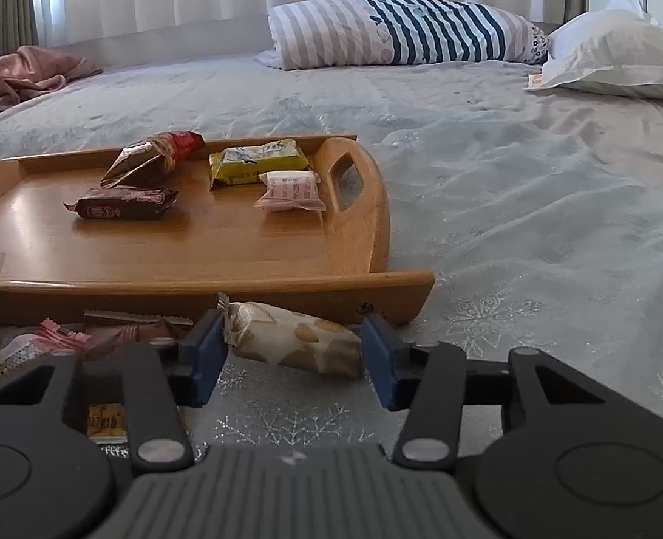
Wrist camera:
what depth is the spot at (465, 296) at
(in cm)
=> about 21.8 centimetres
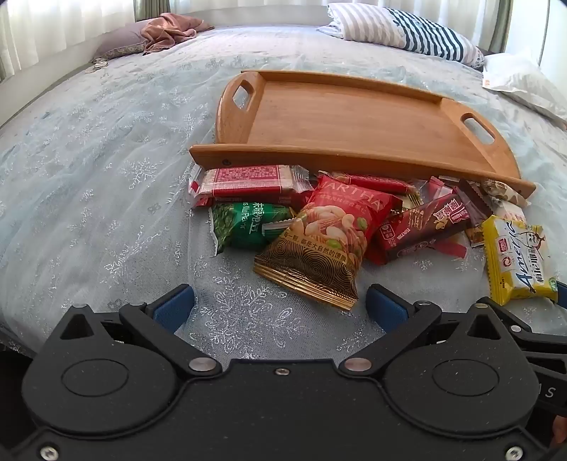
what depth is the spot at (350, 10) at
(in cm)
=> about 93.4 centimetres
